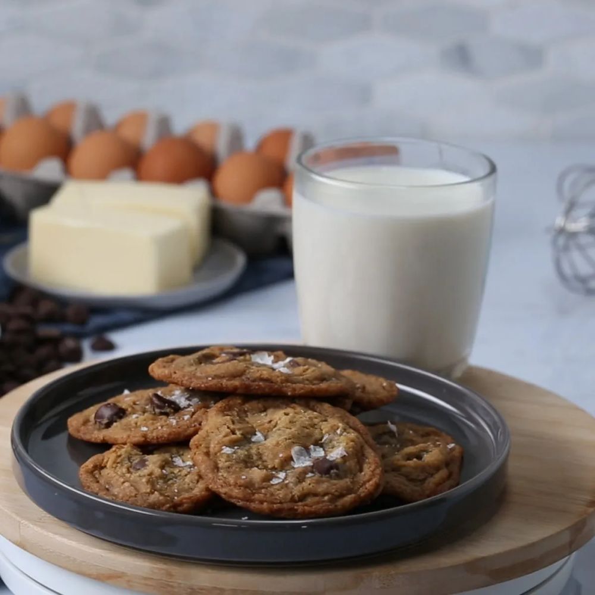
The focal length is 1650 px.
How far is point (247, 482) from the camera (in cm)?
59.1
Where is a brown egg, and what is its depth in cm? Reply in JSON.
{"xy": [175, 162], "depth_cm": 105.1}
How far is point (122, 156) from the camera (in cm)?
106.3
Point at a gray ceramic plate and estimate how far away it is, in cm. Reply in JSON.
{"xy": [243, 526], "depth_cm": 57.2}
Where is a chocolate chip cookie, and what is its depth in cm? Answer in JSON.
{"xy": [252, 373], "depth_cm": 63.3}
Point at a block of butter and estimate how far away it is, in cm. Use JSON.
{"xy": [108, 250], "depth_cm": 94.9}
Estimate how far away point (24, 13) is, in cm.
135.1
